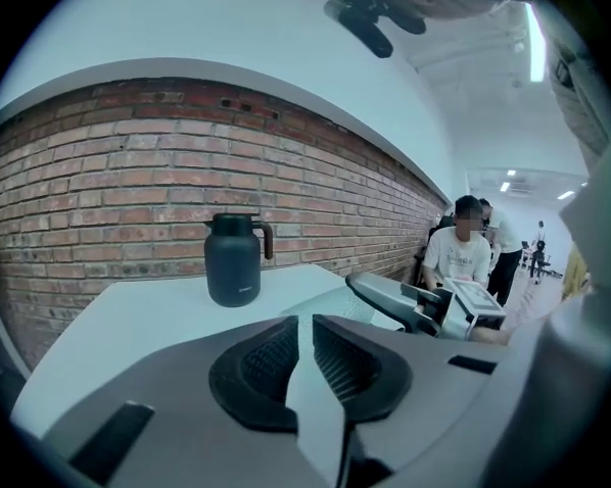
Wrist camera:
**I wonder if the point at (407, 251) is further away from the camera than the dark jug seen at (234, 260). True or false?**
True

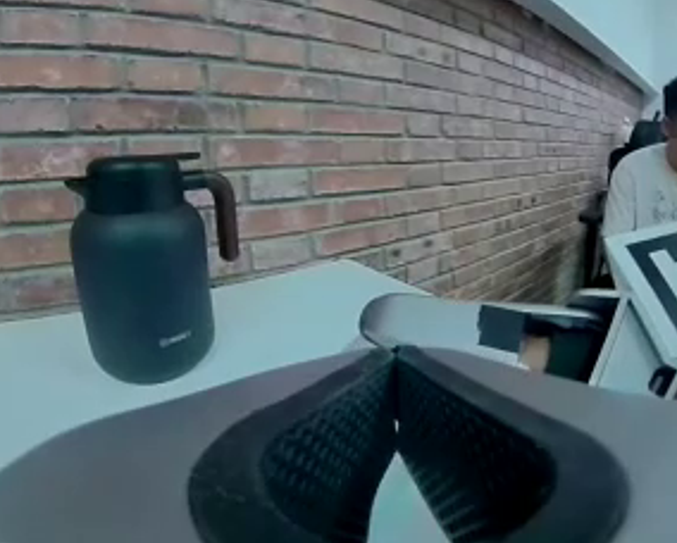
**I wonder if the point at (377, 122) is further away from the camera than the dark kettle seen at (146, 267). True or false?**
True

